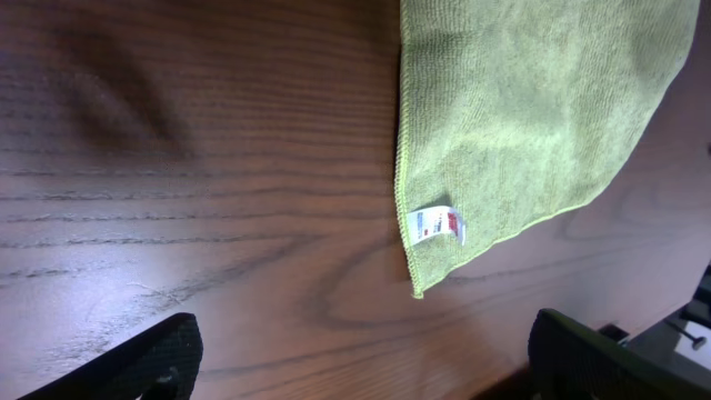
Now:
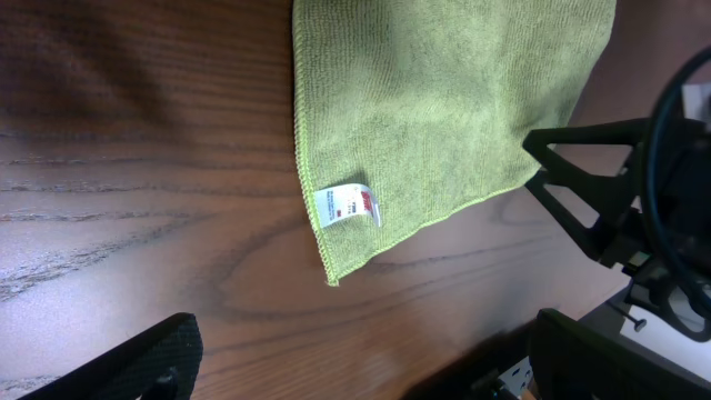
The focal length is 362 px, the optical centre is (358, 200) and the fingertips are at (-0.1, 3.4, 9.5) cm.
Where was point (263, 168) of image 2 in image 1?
[366, 193]
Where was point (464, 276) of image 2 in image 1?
[528, 289]
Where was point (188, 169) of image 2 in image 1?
[308, 196]
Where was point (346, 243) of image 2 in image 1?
[431, 259]
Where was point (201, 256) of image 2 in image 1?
[313, 271]
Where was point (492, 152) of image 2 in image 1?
[561, 172]
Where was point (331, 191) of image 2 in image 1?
[421, 213]
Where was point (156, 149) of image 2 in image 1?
[286, 180]
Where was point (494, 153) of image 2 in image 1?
[563, 173]
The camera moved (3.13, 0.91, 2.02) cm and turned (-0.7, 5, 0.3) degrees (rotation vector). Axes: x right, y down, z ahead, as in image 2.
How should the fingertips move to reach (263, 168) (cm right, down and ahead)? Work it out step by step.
Match in image 1: (366, 193)
Lens distortion: small
Without the rotation = (366, 193) rotated by (0.7, -5, -0.3) degrees = (334, 189)
Disparity in x = 334 − 263 = 71 px
Pixels from centre = 334 − 358 = -24 px
Depth = (focal length × move right − pixels from centre × move ahead) ÷ disparity = (362 × 3.13 − (-24) × 2.02) ÷ 71 = (1133.06 − (-48.48)) ÷ 71 = 1181.54 ÷ 71 = 16.6 cm
Right of the camera = (x − centre x) × depth ÷ focal length = (263 − 358) × 16.6 ÷ 362 = -4.4 cm
Down from the camera = (y − centre y) × depth ÷ focal length = (168 − 200) × 16.6 ÷ 362 = -1.5 cm
Offset = (right, down, depth) − fingertips = (-4.4, -1.5, 16.6) − (-0.1, 3.4, 9.5) = (-4.3, -4.9, 7.1) cm
If I closed now, would that point be between the fingertips? no
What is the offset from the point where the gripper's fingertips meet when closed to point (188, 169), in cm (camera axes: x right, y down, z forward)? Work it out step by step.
Match in image 1: (308, 196)
Lens distortion: small
Without the rotation = (308, 196) rotated by (0.7, -5, -0.3) degrees = (275, 192)
Disparity in x = 275 − 188 = 87 px
Pixels from centre = 275 − 358 = -83 px
Depth = (focal length × move right − pixels from centre × move ahead) ÷ disparity = (362 × 3.13 − (-83) × 2.02) ÷ 87 = (1133.06 − (-167.66)) ÷ 87 = 1300.72 ÷ 87 = 15.0 cm
Right of the camera = (x − centre x) × depth ÷ focal length = (188 − 358) × 15.0 ÷ 362 = -7.0 cm
Down from the camera = (y − centre y) × depth ÷ focal length = (169 − 200) × 15.0 ÷ 362 = -1.3 cm
Offset = (right, down, depth) − fingertips = (-7.0, -1.3, 15.0) − (-0.1, 3.4, 9.5) = (-6.9, -4.7, 5.5) cm
If I closed now, would that point be between the fingertips? no
